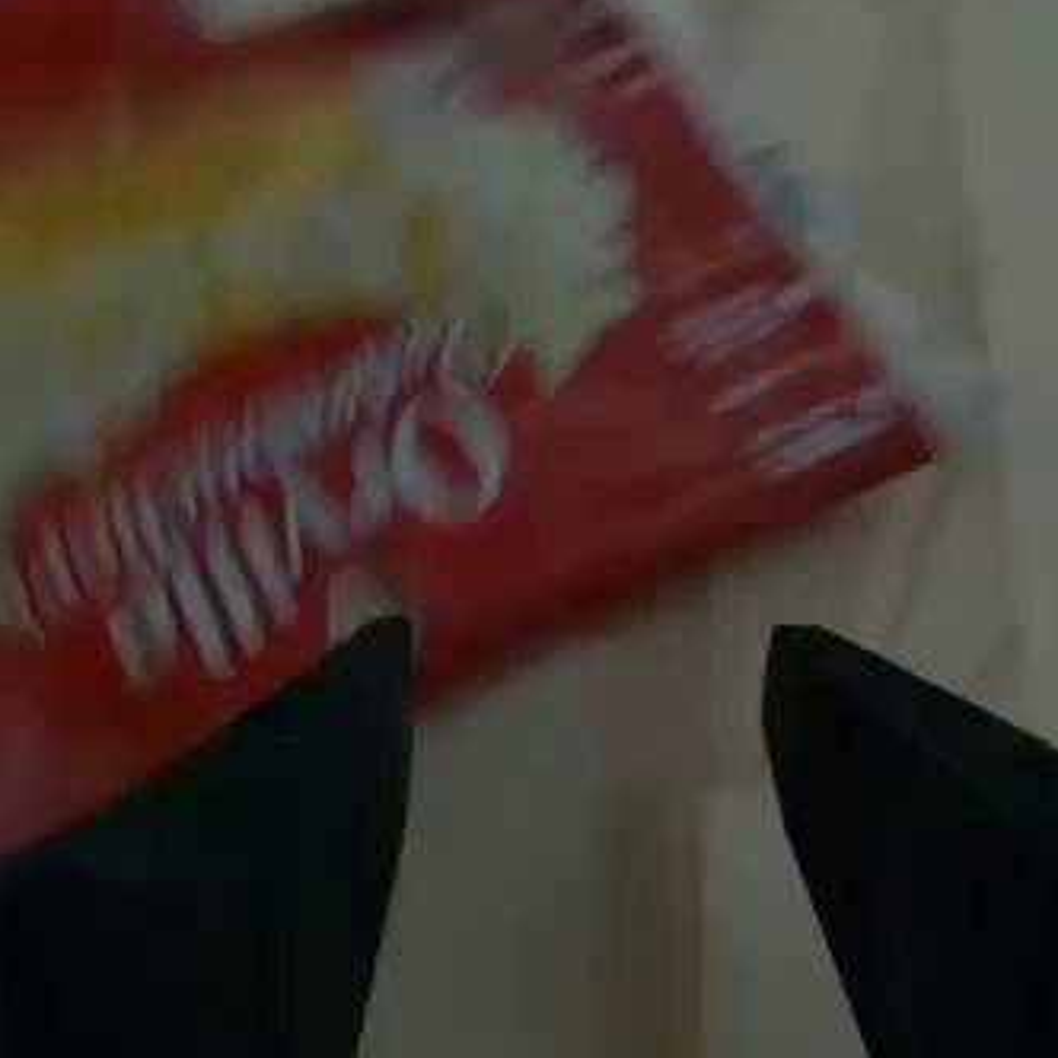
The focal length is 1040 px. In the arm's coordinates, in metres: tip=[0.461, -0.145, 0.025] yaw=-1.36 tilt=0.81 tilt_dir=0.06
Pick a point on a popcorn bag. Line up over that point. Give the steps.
Popcorn bag: at (282, 329)
Spot straight below the gripper: (563, 728)
Offset right in the image ≈ -0.039 m
Offset up in the image ≈ 0.050 m
Image right, in the arm's axes = (cos(yaw), sin(yaw)) = (cos(-1.36), sin(-1.36)) = (0.209, -0.978)
Image up, in the arm's axes = (-sin(yaw), cos(yaw)) = (0.978, 0.209)
Move = offset right × image right + offset up × image up = -0.039 × (0.209, -0.978) + 0.050 × (0.978, 0.209) = (0.041, 0.049) m
Goal = tip + move = (0.461, -0.145) + (0.041, 0.049) = (0.502, -0.096) m
Distance to move = √(0.041² + 0.049²) = 0.064 m
Lined up already (within 0.02 m)? 0.064 ≥ 0.02, so no
